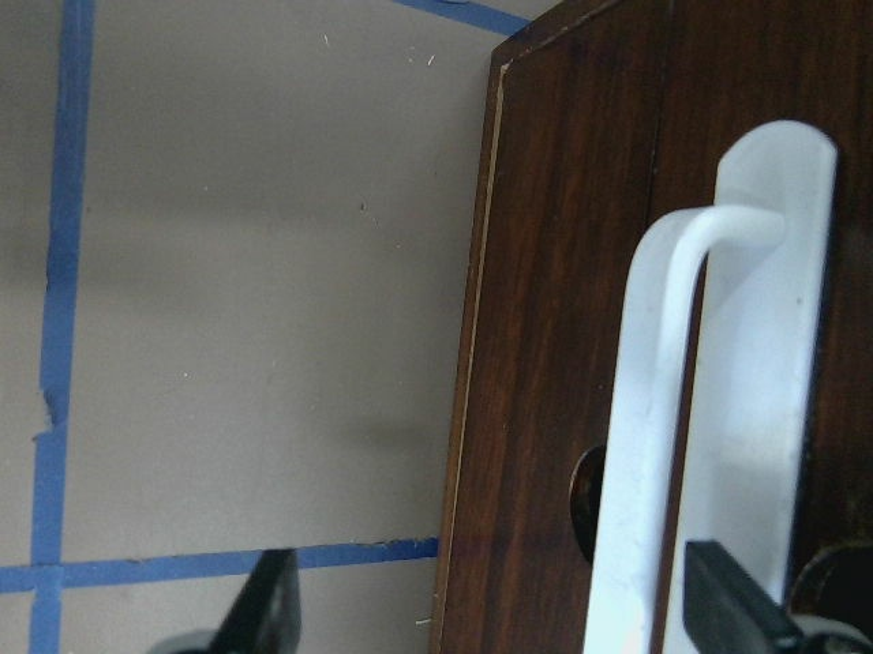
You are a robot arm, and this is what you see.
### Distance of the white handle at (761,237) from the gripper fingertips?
10.0 centimeters away.

